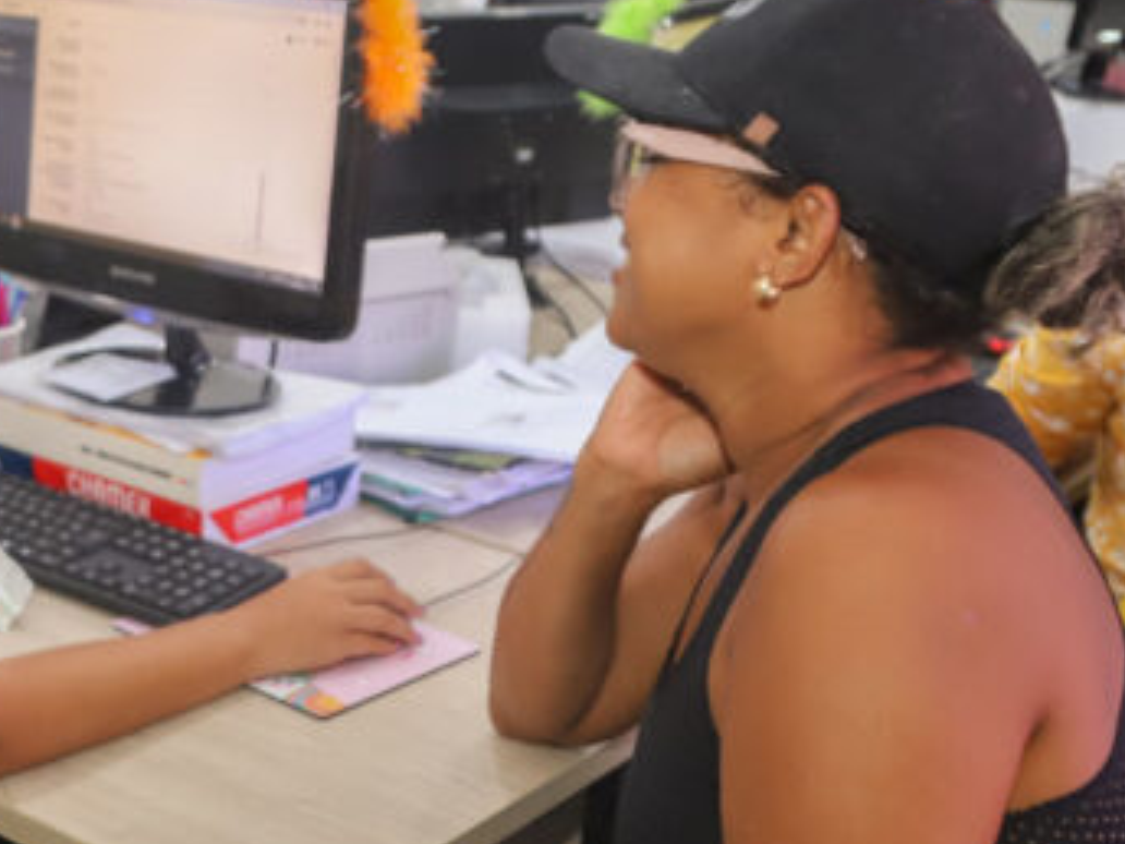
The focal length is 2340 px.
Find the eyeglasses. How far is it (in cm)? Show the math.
Location: (652, 158)
Opposite edges: (613, 165), (796, 178)
Size in the image = √((796 - 613)² + (178 - 165)²) = 183 px
Actual size ≈ 10.8 cm
Depth = focal length · actual size / size in the image = 2340 · 10.8 / 183 = 138.1 cm
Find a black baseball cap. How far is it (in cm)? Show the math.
Location: (861, 99)
Opposite edges: (554, 34), (1064, 165)
Size in the image = √((1064 - 554)² + (165 - 34)²) = 527 px
Actual size ≈ 28.1 cm
Depth = focal length · actual size / size in the image = 2340 · 28.1 / 527 = 124.8 cm
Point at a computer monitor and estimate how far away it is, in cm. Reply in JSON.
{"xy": [171, 148], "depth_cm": 184.2}
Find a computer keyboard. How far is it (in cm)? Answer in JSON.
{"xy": [57, 534], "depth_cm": 174.0}
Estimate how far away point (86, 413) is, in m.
1.810
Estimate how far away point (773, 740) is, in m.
1.159
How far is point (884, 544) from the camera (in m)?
1.169
